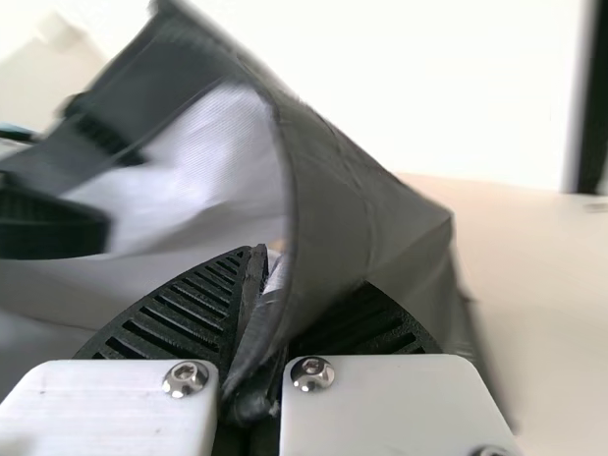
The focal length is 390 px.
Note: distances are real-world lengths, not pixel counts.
dist the point at [469, 171] to the point at [594, 288]? A rough figure will do. Answer in a sentence.

The straight-line distance between the point at [469, 171] and the point at [594, 288] is 22 cm.

Which is nearer to us in this shot, the point at [469, 171] or the point at [529, 286]? Answer in a sentence.

When the point at [469, 171] and the point at [529, 286] are compared by distance to the camera, the closer is the point at [529, 286].

please estimate depth for the point at [525, 72]
A rough figure will do. Answer in a sentence.

The point at [525, 72] lies at roughly 41 cm from the camera.

Distance from camera: which is greater, the point at [418, 150] or the point at [582, 211]? Answer in a sentence.

Looking at the point at [418, 150] and the point at [582, 211], the one further back is the point at [418, 150].

In three-dimensional space, how far apart are the point at [582, 211] and the point at [525, 72]? A rough figure will do. Answer in a sentence.

In the real scene, the point at [582, 211] and the point at [525, 72] are separated by 20 cm, point to point.

In this picture, how far from the camera is the point at [533, 147]? A rough figure will do. Tell me briefly.

The depth of the point at [533, 147] is 47 cm.

